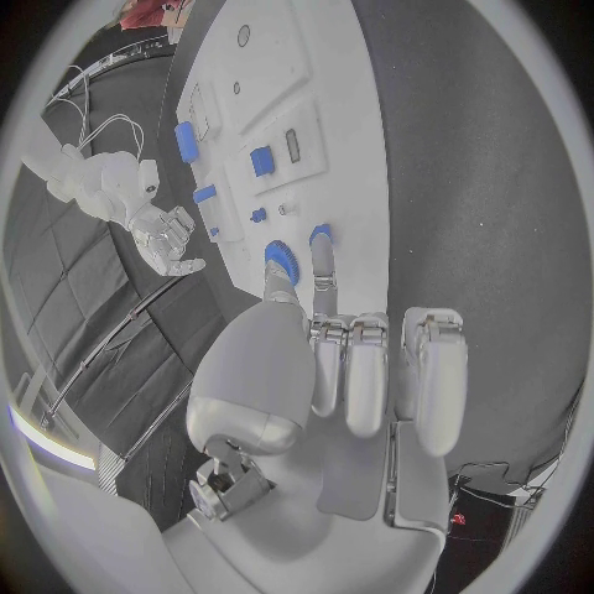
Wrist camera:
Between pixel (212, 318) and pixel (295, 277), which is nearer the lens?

pixel (295, 277)

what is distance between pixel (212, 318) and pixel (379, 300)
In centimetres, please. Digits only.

105.2

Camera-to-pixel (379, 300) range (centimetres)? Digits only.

16.3

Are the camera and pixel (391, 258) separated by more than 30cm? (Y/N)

N

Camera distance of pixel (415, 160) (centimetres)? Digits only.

8.8

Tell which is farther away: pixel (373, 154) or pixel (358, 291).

pixel (358, 291)

